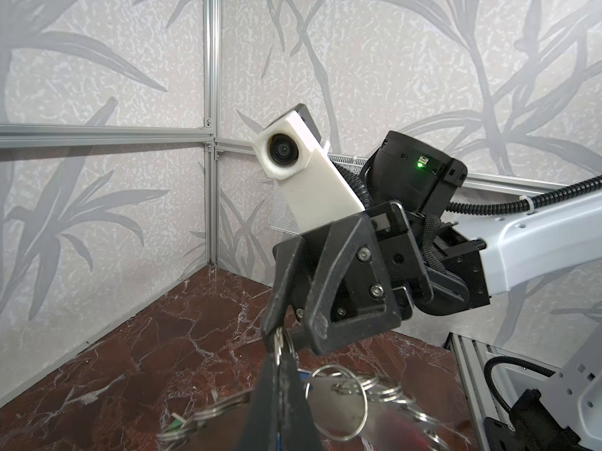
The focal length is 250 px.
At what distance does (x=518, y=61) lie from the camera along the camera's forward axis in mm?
505

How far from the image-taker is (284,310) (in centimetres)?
12.7

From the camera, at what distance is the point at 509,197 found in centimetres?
56.0

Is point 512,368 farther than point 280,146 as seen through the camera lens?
Yes

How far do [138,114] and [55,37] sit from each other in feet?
0.546

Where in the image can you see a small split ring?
(279, 338)

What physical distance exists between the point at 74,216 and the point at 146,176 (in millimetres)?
170

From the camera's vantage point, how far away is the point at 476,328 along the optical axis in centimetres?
66.1

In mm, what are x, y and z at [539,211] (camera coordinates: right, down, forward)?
(211, -12, 246)

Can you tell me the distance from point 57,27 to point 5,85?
0.397 ft

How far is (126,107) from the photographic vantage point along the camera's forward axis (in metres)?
0.494

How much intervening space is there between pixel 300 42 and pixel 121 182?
0.514 meters

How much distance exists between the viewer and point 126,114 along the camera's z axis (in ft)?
1.630

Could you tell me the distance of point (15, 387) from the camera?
0.396m

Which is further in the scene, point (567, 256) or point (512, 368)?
point (512, 368)

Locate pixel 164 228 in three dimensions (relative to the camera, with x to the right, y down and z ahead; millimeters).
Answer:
(-374, 7, 658)

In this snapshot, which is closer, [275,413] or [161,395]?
[275,413]

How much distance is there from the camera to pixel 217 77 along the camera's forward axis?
68.5cm
